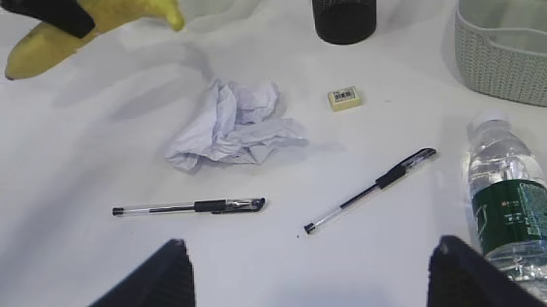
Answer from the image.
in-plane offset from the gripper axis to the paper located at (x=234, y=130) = Left by 2.6 inches; down by 4.0 inches.
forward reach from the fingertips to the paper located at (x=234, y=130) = 13.2 inches.
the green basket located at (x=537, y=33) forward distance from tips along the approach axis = 12.9 inches.
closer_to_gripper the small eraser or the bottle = The bottle.
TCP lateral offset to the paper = Left by 2.6 inches.
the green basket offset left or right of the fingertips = Right by 8.3 inches.
